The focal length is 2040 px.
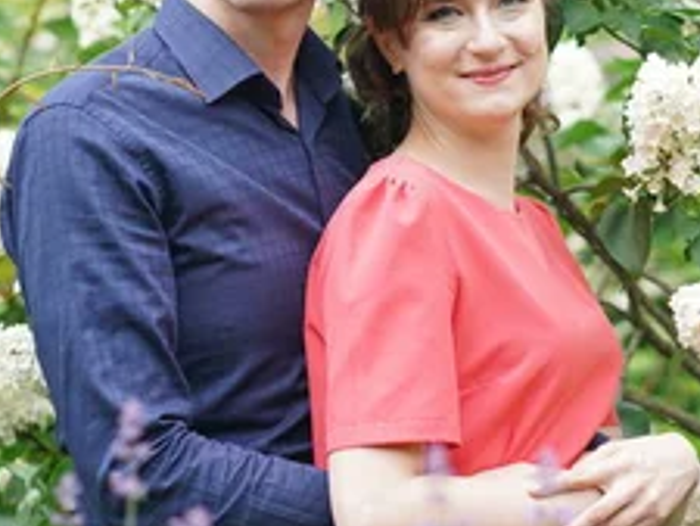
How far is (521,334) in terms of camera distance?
8.34ft

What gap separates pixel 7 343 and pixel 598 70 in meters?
1.82

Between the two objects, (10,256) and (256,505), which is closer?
(256,505)

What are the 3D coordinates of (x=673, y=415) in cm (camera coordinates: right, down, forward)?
(57, 27, 357)

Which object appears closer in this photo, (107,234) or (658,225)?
(107,234)

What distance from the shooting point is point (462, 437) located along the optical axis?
8.21 ft

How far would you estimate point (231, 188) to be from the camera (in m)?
2.65

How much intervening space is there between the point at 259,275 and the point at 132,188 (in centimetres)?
21

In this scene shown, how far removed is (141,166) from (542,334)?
21.6 inches

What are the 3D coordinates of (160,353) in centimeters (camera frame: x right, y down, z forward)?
(-23, 11, 252)

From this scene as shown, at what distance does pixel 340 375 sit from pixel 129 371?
0.26 m

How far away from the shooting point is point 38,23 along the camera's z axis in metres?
4.34

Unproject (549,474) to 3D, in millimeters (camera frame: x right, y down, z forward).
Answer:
(238, 252, 2445)

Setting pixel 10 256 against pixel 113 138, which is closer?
pixel 113 138

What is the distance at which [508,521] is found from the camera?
8.03 ft

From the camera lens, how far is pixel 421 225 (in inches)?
99.1

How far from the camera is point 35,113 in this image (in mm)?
2634

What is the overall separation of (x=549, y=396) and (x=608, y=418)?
0.84ft

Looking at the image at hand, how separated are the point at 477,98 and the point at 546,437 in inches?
17.5

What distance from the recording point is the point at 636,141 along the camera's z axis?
2879 millimetres

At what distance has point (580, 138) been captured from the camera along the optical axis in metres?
3.88
